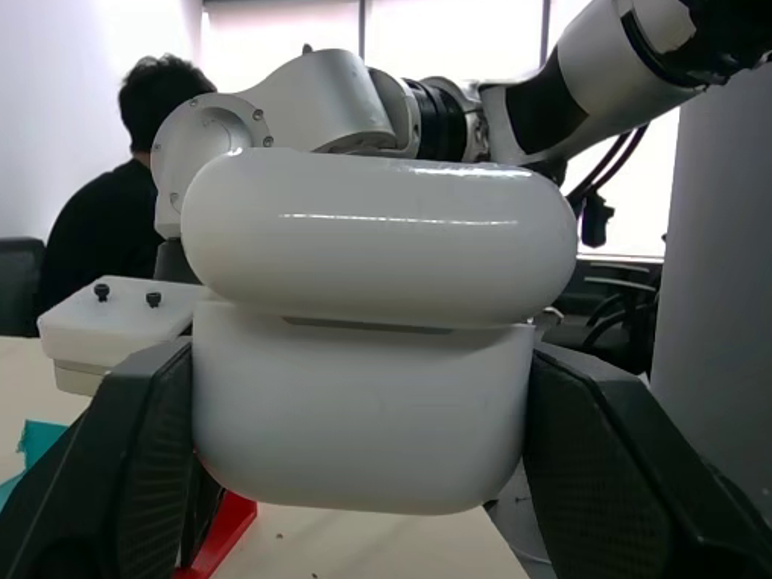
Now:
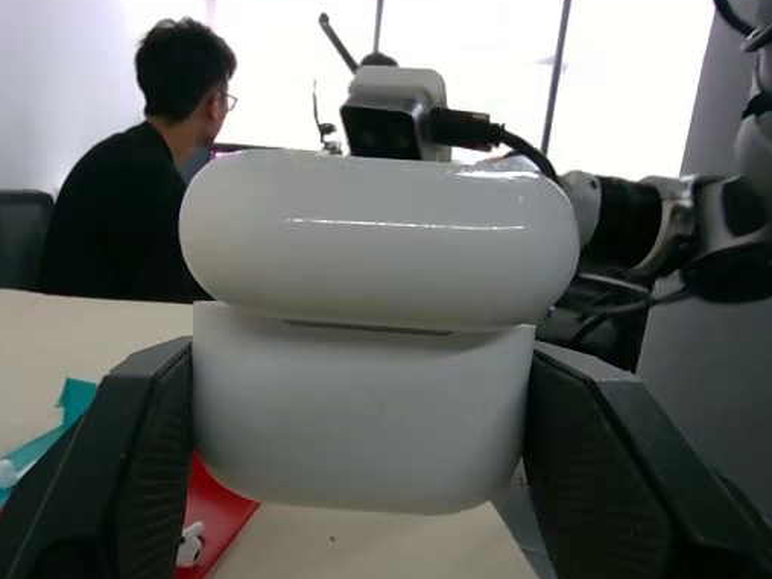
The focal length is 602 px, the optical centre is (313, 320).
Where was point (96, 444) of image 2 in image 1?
on the gripper
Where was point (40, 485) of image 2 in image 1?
on the gripper
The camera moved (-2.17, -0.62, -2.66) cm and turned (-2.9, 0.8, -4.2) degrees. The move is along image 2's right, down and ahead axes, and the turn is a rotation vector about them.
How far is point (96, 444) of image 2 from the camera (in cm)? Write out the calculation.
Same point in image 1: it moves with the camera, so can't triangulate
Estimated depth ≈ 6.7 cm
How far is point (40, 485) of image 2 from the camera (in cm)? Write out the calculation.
Same point in image 1: it moves with the camera, so can't triangulate
Estimated depth ≈ 6.4 cm
